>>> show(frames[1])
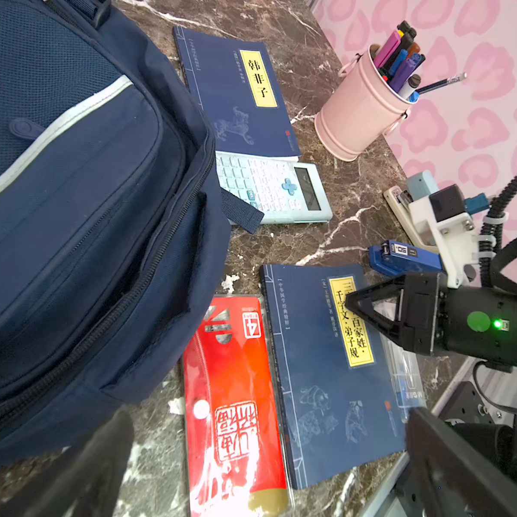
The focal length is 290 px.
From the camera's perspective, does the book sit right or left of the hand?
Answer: right
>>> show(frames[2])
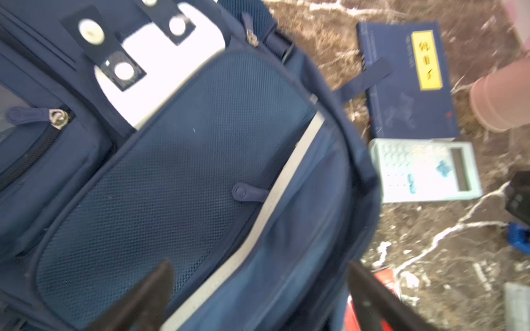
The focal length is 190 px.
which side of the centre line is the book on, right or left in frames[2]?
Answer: right
